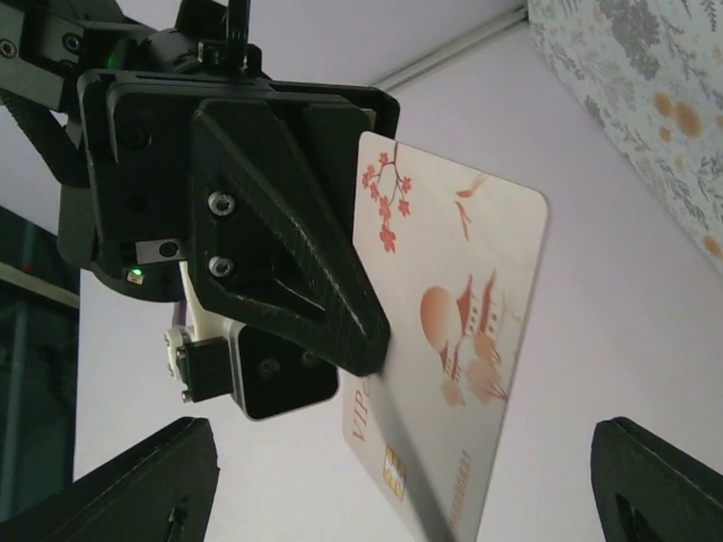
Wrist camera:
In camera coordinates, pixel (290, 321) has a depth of 5.1 inches.
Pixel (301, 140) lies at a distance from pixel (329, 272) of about 2.0 inches.
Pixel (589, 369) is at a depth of 22.1 inches.
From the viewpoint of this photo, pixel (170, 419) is 29.3 inches away.
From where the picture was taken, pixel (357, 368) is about 4.4 inches away.
